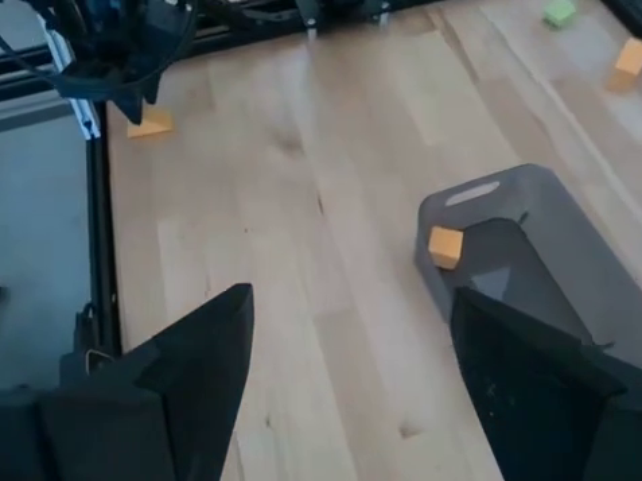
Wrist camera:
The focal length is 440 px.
Straight-line distance, the light green cube at (559, 22) to the plain tan block at (637, 49): 11.0cm.
From the image, the width of the small tan block at (444, 237) is estimated at 3.1cm.
The scene depth at the plain tan block at (637, 49) is 53.5cm.
Of the light green cube at (559, 22) and the grey tray, the more distant from the viewpoint is the light green cube.
